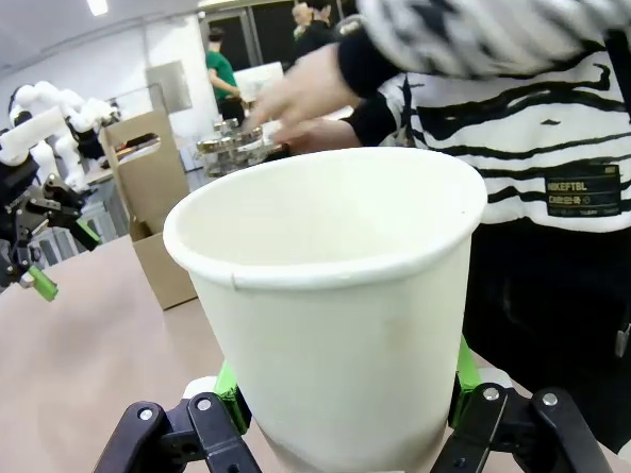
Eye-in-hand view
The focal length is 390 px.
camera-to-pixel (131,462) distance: 8cm
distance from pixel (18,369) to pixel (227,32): 656cm
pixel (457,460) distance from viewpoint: 8cm
